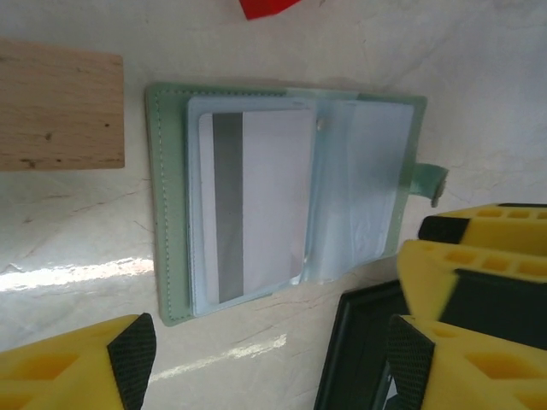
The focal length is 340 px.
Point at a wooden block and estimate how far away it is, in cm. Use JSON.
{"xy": [61, 94], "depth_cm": 8.0}
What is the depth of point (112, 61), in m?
0.084
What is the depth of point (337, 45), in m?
0.156
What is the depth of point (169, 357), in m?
0.161
